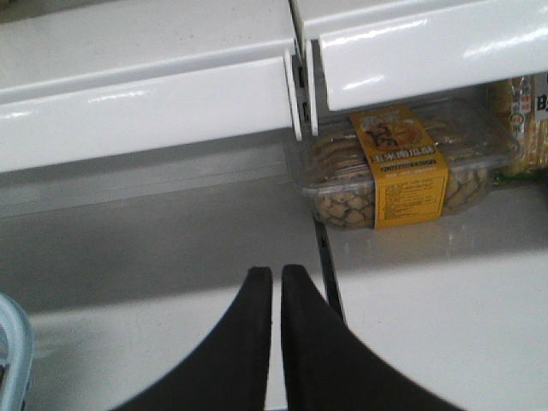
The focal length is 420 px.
Between the spot at pixel (283,152) and the spot at pixel (428,333), how far is it, in meters? Leave out the unit.

0.313

Is the spot at pixel (327,209) or the spot at pixel (190,132) the nearer one?

spot at pixel (190,132)

The spot at pixel (283,152) is how far from the camera, in meters? Leave out the unit.

0.604

Distance of the spot at pixel (428,333) from the lens, in meters? Leave out the unit.

0.382

